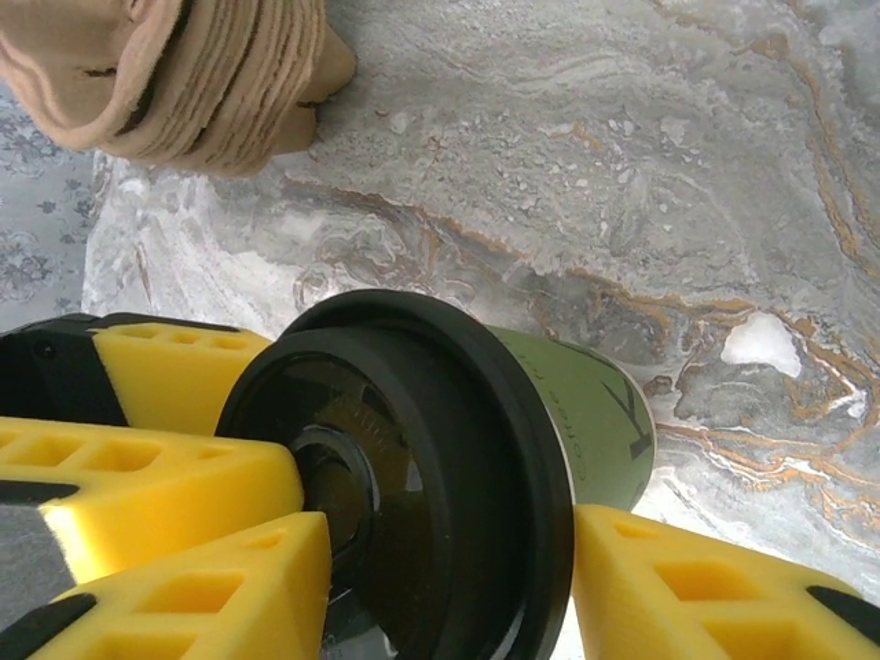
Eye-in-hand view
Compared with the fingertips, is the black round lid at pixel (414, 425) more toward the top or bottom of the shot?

Top.

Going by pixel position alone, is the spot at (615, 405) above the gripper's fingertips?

Yes.

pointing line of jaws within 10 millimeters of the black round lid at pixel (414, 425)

No.

